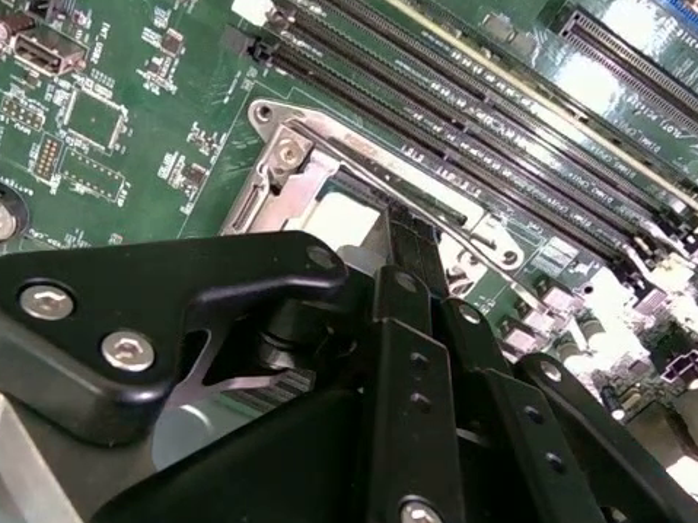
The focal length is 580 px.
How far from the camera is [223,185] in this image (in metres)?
0.190

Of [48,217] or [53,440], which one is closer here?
[53,440]

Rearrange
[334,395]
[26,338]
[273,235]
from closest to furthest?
[26,338], [334,395], [273,235]

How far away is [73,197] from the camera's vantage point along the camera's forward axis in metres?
0.195

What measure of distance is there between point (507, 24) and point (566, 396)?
0.104 meters

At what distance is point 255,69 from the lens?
0.171 m

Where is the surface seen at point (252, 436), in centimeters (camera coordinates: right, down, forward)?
(-1.2, 2.3, 7.4)

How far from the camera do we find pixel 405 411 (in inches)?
3.17

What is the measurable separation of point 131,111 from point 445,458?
0.150m

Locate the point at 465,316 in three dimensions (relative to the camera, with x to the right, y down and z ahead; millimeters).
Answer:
(26, 12, 127)

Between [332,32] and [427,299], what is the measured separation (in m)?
0.083

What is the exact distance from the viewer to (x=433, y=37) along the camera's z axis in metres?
0.162

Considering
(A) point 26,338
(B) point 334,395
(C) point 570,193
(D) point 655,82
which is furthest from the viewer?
(C) point 570,193

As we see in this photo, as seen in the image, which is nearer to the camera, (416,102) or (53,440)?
(53,440)

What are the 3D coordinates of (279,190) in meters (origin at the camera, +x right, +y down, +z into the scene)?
(-0.022, -0.023, 0.187)

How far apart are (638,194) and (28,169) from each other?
0.197 m

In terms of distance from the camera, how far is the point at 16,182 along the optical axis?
19.4 cm

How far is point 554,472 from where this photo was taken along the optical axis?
0.081 meters

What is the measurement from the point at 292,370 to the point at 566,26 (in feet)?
0.372

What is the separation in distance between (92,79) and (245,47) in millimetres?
57

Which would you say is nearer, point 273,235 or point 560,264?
point 273,235

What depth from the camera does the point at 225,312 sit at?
0.316 feet

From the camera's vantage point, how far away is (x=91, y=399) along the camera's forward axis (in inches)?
2.62
